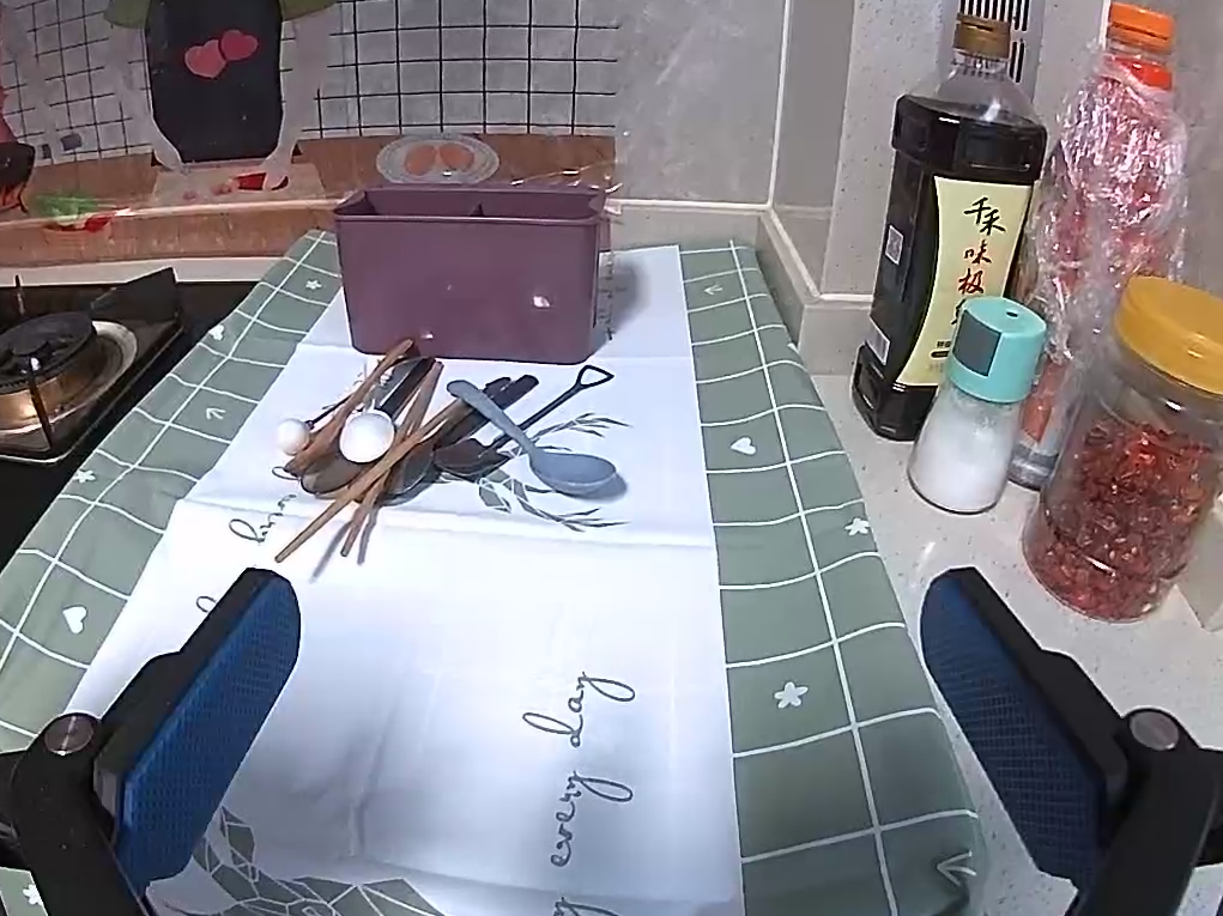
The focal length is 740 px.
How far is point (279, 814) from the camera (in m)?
0.216
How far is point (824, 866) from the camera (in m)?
0.200
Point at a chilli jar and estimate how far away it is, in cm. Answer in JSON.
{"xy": [1109, 537], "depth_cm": 29.8}
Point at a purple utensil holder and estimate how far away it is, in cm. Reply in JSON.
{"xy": [478, 272], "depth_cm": 49.5}
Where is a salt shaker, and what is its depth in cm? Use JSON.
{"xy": [963, 450], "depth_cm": 37.9}
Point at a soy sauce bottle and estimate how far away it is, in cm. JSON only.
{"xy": [970, 141], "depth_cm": 36.1}
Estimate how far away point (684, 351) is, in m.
0.542
